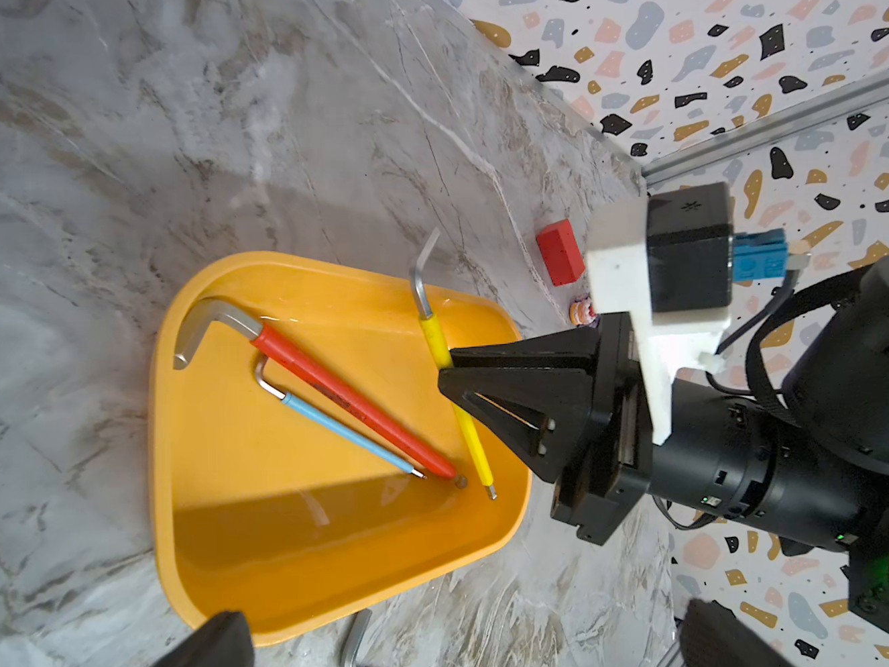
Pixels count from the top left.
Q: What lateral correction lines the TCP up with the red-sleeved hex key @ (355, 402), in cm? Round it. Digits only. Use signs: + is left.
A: 7
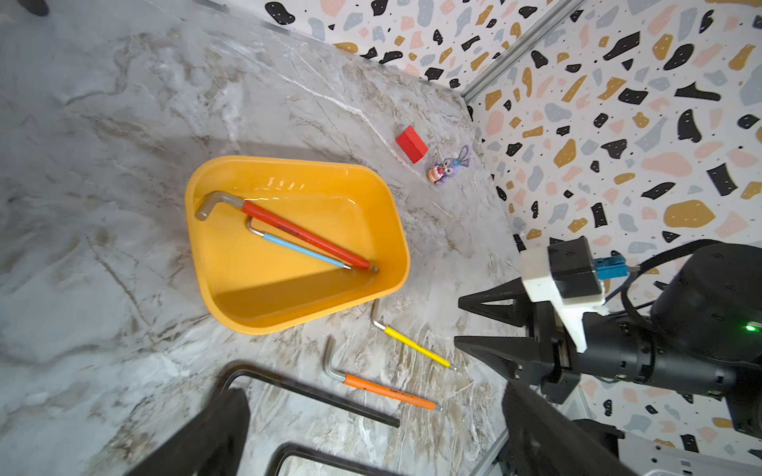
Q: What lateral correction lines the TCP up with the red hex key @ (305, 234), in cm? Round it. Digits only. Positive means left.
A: 9
